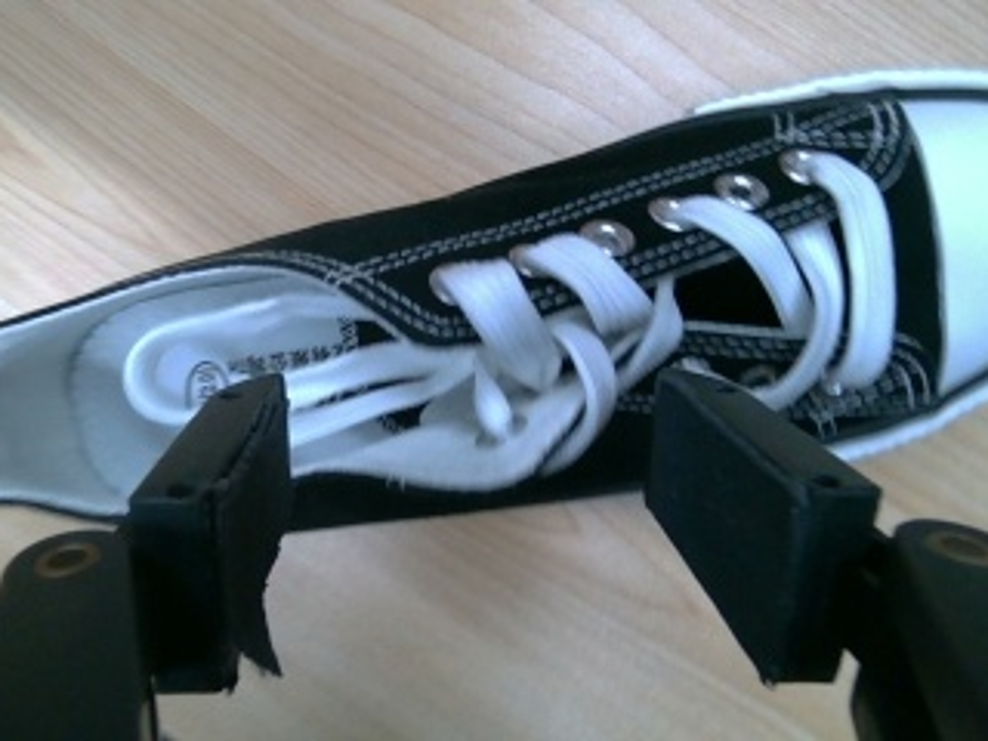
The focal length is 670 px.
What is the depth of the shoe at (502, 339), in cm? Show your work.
Real size ≈ 7.6 cm
Edge pixels: (479, 191), (528, 502)
Size in pixels = √((528 − 479)² + (502 − 191)²) = 315 px
Depth = focal length × real size ÷ size in pixels = 670 × 7.6 ÷ 315 = 16.2 cm
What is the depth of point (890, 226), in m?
0.153
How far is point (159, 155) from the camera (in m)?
0.191
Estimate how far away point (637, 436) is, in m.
0.157
